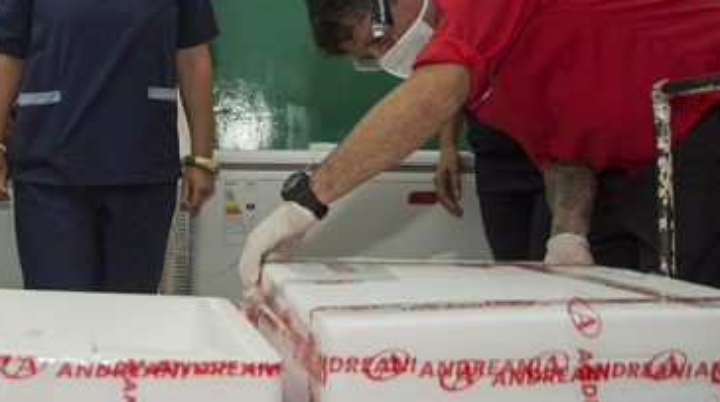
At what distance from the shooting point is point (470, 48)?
1079 millimetres

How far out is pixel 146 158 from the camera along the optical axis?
57.1 inches

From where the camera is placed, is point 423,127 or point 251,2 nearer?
point 423,127

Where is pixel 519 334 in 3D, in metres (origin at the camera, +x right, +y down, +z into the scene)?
(0.11, 0.09, 0.69)

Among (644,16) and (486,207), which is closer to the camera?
(644,16)

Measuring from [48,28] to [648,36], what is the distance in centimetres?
90

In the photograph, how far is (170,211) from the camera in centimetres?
151

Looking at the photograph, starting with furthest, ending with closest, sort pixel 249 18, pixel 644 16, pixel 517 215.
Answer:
1. pixel 249 18
2. pixel 517 215
3. pixel 644 16

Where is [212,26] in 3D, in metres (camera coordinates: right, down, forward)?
(-0.27, -0.32, 1.60)

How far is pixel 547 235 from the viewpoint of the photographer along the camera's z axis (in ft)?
5.33

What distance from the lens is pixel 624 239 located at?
1423 millimetres

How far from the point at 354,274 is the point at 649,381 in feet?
0.91

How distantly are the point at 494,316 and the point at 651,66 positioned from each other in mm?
684

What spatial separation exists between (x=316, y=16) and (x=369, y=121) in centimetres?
27

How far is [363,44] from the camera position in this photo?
126 centimetres

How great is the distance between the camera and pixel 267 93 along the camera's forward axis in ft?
7.96

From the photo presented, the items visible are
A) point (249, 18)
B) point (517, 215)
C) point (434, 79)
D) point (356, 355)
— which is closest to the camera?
point (356, 355)

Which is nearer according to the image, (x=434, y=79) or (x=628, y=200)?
(x=434, y=79)

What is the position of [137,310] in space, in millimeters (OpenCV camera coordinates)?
(-203, 101, 809)

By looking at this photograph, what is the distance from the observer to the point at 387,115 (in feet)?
3.42

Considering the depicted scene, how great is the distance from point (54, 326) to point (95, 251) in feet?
2.28

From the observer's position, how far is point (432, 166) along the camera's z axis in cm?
196

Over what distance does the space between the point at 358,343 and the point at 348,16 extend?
681mm
